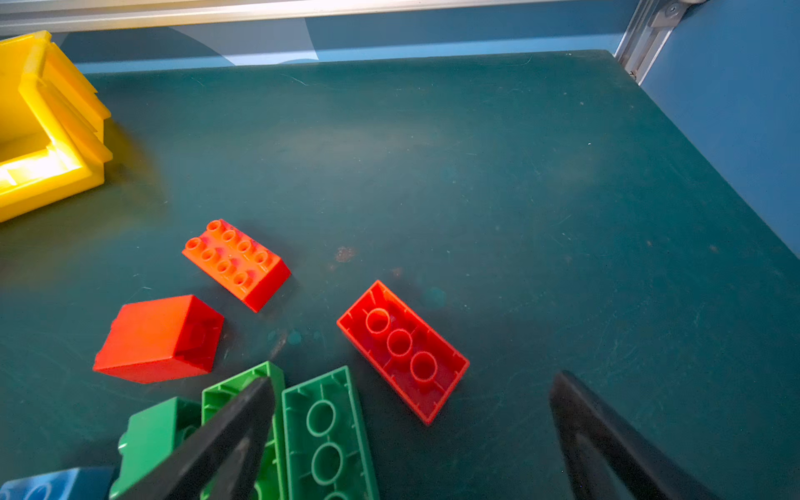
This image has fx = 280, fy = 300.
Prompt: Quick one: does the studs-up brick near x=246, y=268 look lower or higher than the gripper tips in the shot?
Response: In the shot, the studs-up brick near x=246, y=268 appears higher than the gripper tips.

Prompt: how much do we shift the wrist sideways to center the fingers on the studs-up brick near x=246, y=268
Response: Probably 10 cm left.

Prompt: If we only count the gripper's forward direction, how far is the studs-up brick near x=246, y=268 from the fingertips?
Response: Roughly 9 cm ahead of the tips.

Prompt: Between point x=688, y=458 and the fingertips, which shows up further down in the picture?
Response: In the picture, point x=688, y=458 appears further down.

